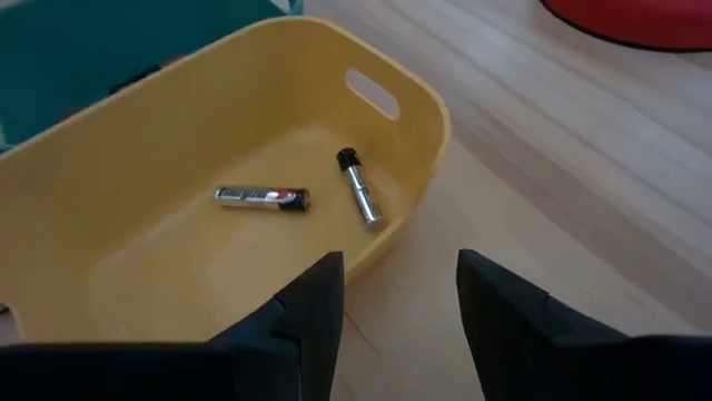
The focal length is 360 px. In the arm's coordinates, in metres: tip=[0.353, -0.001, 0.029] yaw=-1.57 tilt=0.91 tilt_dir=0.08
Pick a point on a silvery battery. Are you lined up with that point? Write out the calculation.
Silvery battery: pixel (234, 196)
Going straight down, the gripper lands at: (396, 305)
Offset right in the image ≈ -0.073 m
Offset up in the image ≈ 0.049 m
Image right, in the arm's axes = (cos(yaw), sin(yaw)) = (cos(-1.57), sin(-1.57)) = (0.001, -1.000)
Image up, in the arm's axes = (-sin(yaw), cos(yaw)) = (1.000, 0.001)
Move = offset right × image right + offset up × image up = -0.073 × (0.001, -1.000) + 0.049 × (1.000, 0.001) = (0.049, 0.073) m
New position = tip + move = (0.353, -0.001) + (0.049, 0.073) = (0.402, 0.072) m
Length of the move = √(0.049² + 0.073²) = 0.088 m
Lined up (within 0.02 m)? 0.088 ≥ 0.02, so no
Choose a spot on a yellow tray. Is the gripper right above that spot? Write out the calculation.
Yellow tray: pixel (137, 263)
Going straight down, the gripper lands at: (396, 305)
Offset right in the image ≈ -0.113 m
Offset up in the image ≈ 0.018 m
Image right, in the arm's axes = (cos(yaw), sin(yaw)) = (cos(-1.57), sin(-1.57)) = (0.001, -1.000)
Image up, in the arm's axes = (-sin(yaw), cos(yaw)) = (1.000, 0.001)
Move = offset right × image right + offset up × image up = -0.113 × (0.001, -1.000) + 0.018 × (1.000, 0.001) = (0.018, 0.113) m
New position = tip + move = (0.353, -0.001) + (0.018, 0.113) = (0.371, 0.112) m
Length of the move = √(0.018² + 0.113²) = 0.114 m
Lined up (within 0.02 m)? 0.114 ≥ 0.02, so no
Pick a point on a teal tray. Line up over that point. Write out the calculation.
Teal tray: pixel (82, 46)
Going straight down, the gripper lands at: (396, 305)
Offset right in the image ≈ -0.166 m
Offset up in the image ≈ 0.136 m
Image right, in the arm's axes = (cos(yaw), sin(yaw)) = (cos(-1.57), sin(-1.57)) = (0.001, -1.000)
Image up, in the arm's axes = (-sin(yaw), cos(yaw)) = (1.000, 0.001)
Move = offset right × image right + offset up × image up = -0.166 × (0.001, -1.000) + 0.136 × (1.000, 0.001) = (0.136, 0.166) m
New position = tip + move = (0.353, -0.001) + (0.136, 0.166) = (0.489, 0.165) m
Length of the move = √(0.136² + 0.166²) = 0.215 m
Lined up before moving (within 0.02 m)? 0.215 ≥ 0.02, so no
